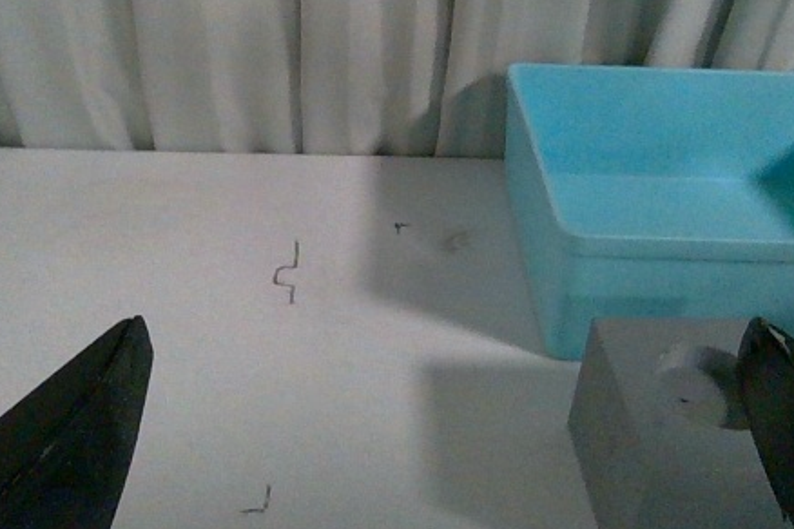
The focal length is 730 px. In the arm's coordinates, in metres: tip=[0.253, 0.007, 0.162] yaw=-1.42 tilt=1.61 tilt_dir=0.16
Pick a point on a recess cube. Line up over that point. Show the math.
Recess cube: pixel (673, 490)
Spot straight below the gripper: below the image
Offset right in the image: about 0.125 m
Offset up in the image: about 0.121 m
Image right, in the arm's axes = (cos(yaw), sin(yaw)) = (cos(-1.42), sin(-1.42)) = (0.150, -0.989)
Image up, in the arm's axes = (-sin(yaw), cos(yaw)) = (0.989, 0.150)
Move = offset right * image right + offset up * image up = 0.125 * (0.150, -0.989) + 0.121 * (0.989, 0.150) = (0.138, -0.105) m
New position = tip + move = (0.253, 0.007) + (0.138, -0.105) = (0.391, -0.098) m
Length of the move = sqrt(0.138^2 + (-0.105)^2) = 0.173 m
Lined up already (within 0.02 m)? 0.173 >= 0.02, so no
